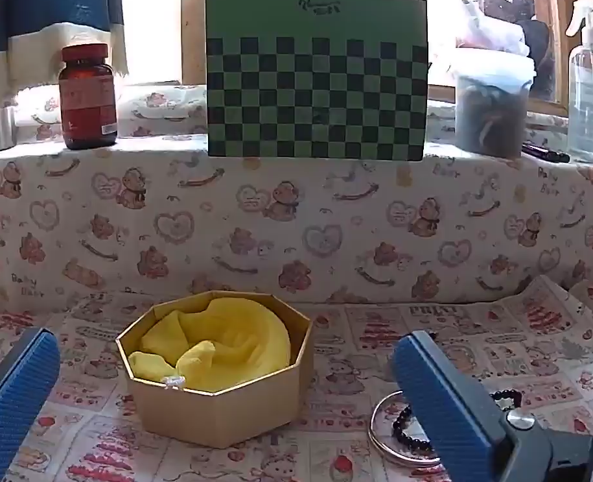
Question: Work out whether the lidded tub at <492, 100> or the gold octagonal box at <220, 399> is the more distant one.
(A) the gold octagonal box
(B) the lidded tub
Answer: (B)

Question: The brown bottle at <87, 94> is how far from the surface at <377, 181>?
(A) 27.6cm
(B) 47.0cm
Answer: (A)

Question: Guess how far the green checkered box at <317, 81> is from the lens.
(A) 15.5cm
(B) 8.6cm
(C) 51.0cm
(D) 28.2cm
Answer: (D)

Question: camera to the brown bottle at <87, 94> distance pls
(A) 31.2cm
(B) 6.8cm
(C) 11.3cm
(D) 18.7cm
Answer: (A)

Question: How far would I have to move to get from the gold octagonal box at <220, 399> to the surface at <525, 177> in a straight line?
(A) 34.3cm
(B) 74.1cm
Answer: (A)

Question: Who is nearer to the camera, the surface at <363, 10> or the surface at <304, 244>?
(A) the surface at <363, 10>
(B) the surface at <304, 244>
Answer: (A)

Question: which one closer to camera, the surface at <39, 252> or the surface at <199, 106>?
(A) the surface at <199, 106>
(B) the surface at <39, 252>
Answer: (B)

